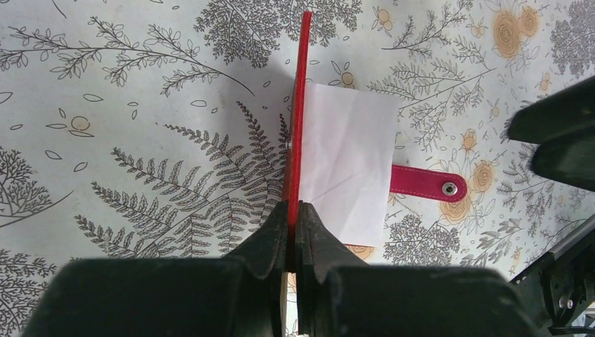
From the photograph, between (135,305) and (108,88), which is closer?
(135,305)

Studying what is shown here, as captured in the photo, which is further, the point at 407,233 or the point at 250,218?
the point at 407,233

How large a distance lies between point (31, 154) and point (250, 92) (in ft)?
0.371

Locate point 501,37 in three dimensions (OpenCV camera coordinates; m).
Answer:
(0.195, -0.130, 0.288)

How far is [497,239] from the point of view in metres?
0.292

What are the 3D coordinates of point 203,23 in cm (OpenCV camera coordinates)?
(-5.5, -8.5, 17.3)

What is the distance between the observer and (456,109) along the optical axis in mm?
263

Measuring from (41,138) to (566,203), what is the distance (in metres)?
0.480

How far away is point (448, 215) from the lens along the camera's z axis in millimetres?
261

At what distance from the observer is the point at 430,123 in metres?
0.250

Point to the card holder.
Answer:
(297, 105)

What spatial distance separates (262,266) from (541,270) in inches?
14.87

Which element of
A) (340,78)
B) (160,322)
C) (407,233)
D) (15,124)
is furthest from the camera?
(407,233)

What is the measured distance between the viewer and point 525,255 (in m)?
0.311

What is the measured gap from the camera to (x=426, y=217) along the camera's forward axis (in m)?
0.250

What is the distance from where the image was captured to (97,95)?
15.1cm

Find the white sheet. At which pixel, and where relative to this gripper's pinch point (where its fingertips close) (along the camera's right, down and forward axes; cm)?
(346, 161), offset (3.2, -2.5, 3.6)

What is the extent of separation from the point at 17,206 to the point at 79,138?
41mm

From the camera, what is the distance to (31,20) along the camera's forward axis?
14.0cm
